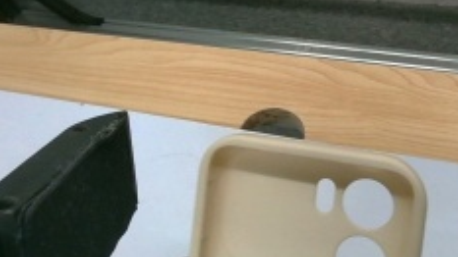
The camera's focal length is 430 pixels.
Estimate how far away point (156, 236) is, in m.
0.256
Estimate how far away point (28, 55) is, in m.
0.409
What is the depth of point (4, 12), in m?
1.453
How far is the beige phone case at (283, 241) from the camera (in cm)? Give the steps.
Real span ≈ 8.1 cm
Opposite edges: (195, 233), (420, 254)
Span in the image = √((420 − 195)² + (254 − 233)²) = 226 px
Depth = focal length × real span ÷ span in the image = 430 × 8.1 ÷ 226 = 15.4 cm
